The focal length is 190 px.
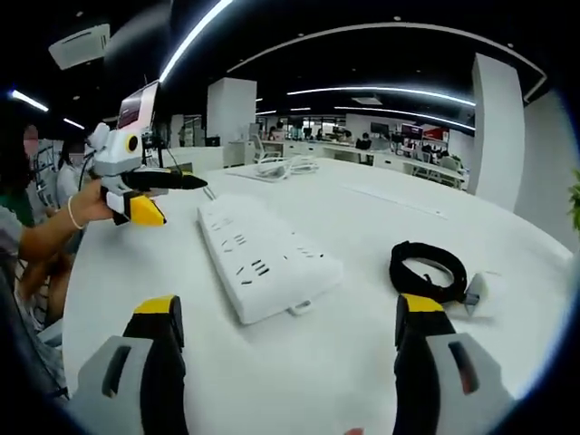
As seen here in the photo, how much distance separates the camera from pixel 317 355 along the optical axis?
0.097m

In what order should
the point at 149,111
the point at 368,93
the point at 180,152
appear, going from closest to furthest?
the point at 149,111 → the point at 180,152 → the point at 368,93

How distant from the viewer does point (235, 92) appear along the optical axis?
384.5cm

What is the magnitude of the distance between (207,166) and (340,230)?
225.2 centimetres

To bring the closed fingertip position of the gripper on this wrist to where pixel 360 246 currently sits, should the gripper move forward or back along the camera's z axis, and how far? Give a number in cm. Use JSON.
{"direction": "forward", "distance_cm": 9.4}

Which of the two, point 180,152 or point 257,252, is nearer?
point 257,252

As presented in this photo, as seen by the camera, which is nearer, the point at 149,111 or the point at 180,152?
the point at 149,111

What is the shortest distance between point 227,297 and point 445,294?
189 millimetres

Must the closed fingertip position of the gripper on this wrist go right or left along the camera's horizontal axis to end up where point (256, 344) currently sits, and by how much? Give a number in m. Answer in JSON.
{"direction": "left", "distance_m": 0.033}

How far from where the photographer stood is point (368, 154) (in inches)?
92.75

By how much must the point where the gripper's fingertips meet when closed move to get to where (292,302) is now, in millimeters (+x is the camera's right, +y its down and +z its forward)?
(-9, 9, 5)

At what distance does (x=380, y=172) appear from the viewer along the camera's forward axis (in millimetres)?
796

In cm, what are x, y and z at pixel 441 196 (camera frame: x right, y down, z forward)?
(52.3, -6.9, 50.1)

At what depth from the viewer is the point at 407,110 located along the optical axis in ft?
11.989

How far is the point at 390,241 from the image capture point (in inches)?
9.18

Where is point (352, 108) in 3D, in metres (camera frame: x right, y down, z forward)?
(1.738, -2.954, 4.429)

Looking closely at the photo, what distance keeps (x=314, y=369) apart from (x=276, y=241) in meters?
0.112

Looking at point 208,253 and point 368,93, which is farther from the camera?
point 368,93

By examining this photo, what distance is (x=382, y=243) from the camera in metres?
0.229

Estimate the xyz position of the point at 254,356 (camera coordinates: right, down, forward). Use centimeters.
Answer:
(-2.2, 8.9, 9.5)

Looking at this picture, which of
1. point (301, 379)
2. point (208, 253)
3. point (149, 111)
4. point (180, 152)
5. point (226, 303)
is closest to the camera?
point (301, 379)

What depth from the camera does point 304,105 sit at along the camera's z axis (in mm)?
4778

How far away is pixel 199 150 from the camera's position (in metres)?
2.036

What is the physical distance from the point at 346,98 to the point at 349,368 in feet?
17.995

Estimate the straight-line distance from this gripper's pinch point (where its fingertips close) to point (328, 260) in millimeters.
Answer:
34

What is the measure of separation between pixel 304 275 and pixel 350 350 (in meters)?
0.064

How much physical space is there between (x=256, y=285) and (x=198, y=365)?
0.232 feet
